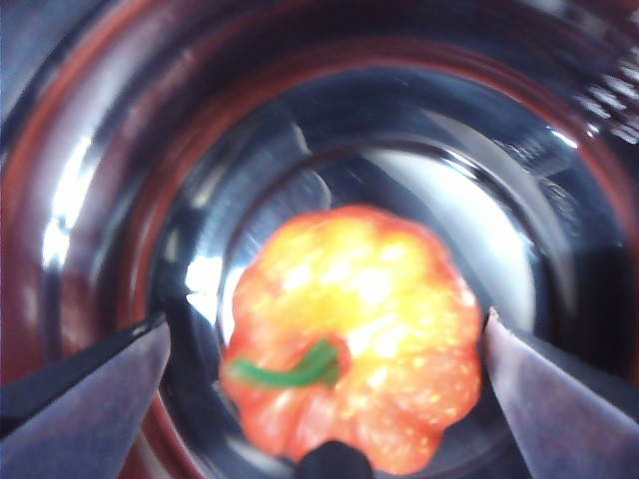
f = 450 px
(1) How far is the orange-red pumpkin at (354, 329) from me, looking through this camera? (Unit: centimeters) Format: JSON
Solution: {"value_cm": 11.1}
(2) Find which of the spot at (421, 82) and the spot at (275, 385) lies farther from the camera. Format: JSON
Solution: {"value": "spot at (421, 82)"}
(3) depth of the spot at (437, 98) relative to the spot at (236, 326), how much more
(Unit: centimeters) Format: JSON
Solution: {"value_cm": 4.0}
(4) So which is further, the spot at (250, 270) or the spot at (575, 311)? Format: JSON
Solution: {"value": "spot at (575, 311)"}
